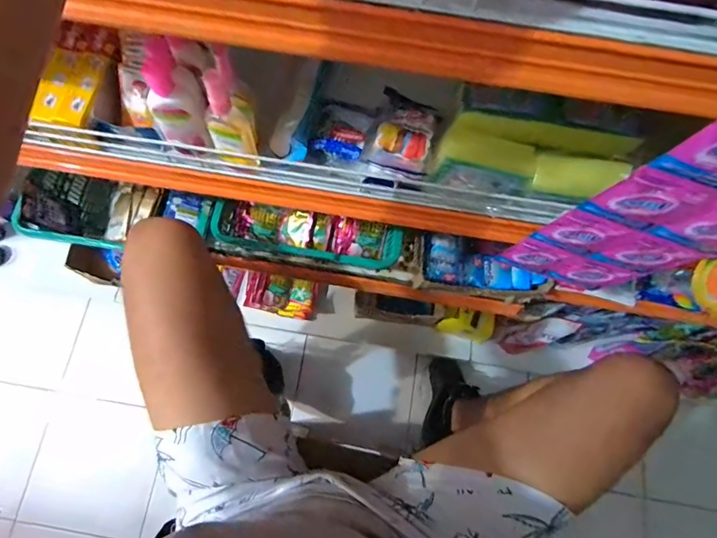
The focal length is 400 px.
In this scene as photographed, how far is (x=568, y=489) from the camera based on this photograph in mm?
461

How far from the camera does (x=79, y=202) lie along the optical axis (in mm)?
722

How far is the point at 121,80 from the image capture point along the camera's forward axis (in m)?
0.464

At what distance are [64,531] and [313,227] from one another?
37.98 inches

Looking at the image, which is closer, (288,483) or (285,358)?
(288,483)

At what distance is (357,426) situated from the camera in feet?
3.279

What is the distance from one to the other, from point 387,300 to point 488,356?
0.288 metres

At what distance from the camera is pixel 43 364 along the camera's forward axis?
970 mm

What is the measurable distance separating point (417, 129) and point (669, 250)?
304 mm

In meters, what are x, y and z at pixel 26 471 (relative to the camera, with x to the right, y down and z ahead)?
(-0.791, 0.484, 0.871)

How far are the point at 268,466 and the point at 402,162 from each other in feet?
1.300

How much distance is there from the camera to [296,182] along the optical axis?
49.6 cm

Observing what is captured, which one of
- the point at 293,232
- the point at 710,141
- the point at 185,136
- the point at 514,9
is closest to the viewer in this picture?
the point at 514,9

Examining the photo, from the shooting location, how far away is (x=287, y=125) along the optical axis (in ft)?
1.536

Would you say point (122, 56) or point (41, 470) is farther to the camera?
point (41, 470)

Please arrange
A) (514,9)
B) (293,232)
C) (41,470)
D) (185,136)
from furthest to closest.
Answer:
1. (41,470)
2. (293,232)
3. (185,136)
4. (514,9)

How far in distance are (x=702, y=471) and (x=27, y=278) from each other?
1.967 m

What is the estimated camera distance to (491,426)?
0.532 metres

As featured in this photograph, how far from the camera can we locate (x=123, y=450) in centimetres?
99.3

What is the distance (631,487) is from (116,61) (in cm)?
136.1

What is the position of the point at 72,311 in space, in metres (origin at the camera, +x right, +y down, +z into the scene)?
(-0.758, 0.114, 0.994)

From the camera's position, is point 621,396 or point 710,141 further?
point 621,396

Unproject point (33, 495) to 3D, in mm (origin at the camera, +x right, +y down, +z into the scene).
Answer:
(-774, 540, 867)
